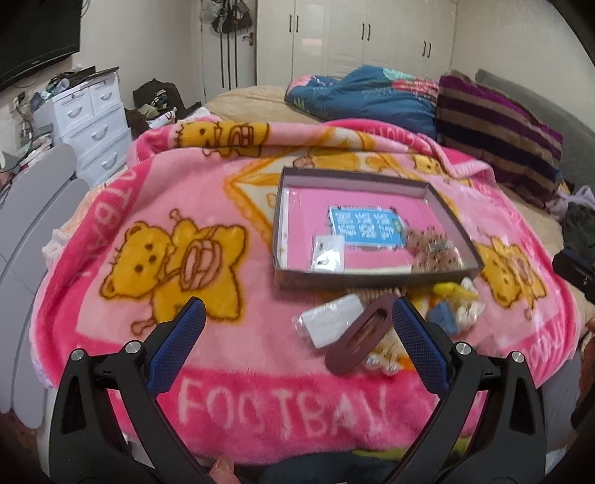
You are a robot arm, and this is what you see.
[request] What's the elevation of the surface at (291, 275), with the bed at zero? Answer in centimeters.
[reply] Its height is 2.9 cm.
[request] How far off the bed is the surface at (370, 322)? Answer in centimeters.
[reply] It's 2.0 cm up.
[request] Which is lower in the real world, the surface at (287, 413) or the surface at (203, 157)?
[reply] It's the surface at (287, 413).
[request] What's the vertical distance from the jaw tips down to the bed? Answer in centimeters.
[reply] The drop is 11.0 cm.
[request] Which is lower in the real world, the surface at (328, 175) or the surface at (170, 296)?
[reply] The surface at (170, 296) is lower.
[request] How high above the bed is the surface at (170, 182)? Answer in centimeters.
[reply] It's 1.8 cm up.
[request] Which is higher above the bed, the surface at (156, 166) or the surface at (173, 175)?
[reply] It's the surface at (156, 166).
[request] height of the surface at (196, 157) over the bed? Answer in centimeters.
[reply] Its height is 3.5 cm.
